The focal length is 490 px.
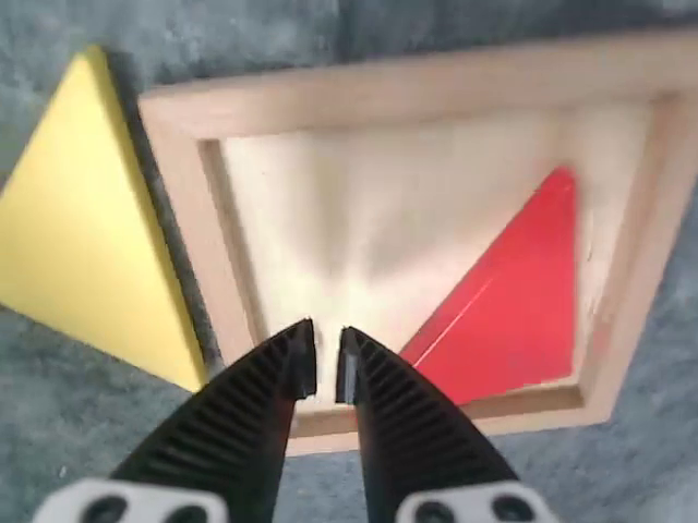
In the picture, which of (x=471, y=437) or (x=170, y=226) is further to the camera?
(x=170, y=226)

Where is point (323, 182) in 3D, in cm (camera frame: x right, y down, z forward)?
(-0.9, -1.9, 12.0)

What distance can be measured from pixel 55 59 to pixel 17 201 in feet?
0.11

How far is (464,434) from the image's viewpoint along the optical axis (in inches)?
3.55

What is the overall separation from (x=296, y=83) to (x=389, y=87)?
1.9 centimetres

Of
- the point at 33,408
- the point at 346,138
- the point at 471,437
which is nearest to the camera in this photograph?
the point at 471,437

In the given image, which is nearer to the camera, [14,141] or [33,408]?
[14,141]

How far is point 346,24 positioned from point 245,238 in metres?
0.06

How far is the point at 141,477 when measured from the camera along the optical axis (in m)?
0.08

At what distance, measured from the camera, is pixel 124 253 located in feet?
0.40

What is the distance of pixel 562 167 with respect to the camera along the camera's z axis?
12.3cm

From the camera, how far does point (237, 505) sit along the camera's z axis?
2.99 inches

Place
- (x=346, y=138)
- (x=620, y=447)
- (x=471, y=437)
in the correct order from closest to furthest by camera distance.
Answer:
(x=471, y=437), (x=346, y=138), (x=620, y=447)

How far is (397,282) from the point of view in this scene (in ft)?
0.46

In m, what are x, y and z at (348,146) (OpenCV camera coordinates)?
(-0.003, -0.027, 0.115)

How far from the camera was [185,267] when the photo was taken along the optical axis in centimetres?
13.2

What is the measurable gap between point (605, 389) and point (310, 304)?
4.07 inches

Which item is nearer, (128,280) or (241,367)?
(241,367)

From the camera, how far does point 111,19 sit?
0.317ft

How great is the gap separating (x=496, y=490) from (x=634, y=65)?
9.1 centimetres

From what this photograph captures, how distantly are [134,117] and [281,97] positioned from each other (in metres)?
0.03

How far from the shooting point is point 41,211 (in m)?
0.11

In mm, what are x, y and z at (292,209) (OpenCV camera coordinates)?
(-17, -13, 123)
